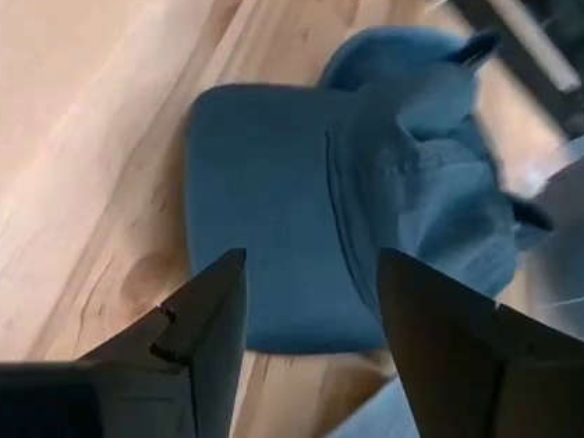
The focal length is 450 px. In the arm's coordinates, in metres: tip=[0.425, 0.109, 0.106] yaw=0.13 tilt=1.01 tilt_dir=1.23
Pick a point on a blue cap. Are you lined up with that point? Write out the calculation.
Blue cap: at (353, 215)
Where the gripper would land if it went straight down: (144, 333)
Gap right in the image ≈ 0.077 m
Gap up in the image ≈ 0.056 m
Image right, in the arm's axes = (cos(yaw), sin(yaw)) = (cos(0.13), sin(0.13)) = (0.992, 0.130)
Image up, in the arm's axes = (-sin(yaw), cos(yaw)) = (-0.130, 0.992)
Move = gap right × image right + gap up × image up = 0.077 × (0.992, 0.130) + 0.056 × (-0.130, 0.992) = (0.069, 0.066) m
New position = tip + move = (0.425, 0.109) + (0.069, 0.066) = (0.494, 0.175) m
Distance to move = √(0.069² + 0.066²) = 0.095 m
Lined up (within 0.02 m)? 0.095 ≥ 0.02, so no
